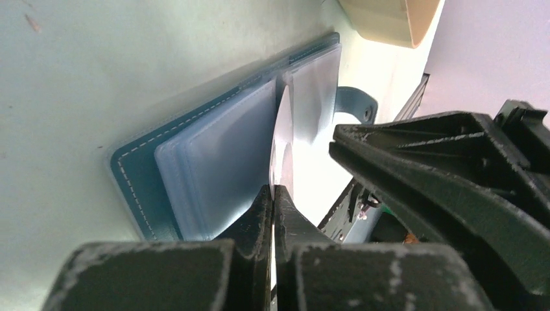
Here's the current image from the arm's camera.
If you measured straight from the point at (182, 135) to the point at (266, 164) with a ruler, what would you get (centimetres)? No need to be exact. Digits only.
6
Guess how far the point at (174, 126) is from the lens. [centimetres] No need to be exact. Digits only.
10
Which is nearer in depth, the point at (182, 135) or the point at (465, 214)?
point at (182, 135)
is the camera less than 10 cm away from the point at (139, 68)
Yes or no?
Yes.
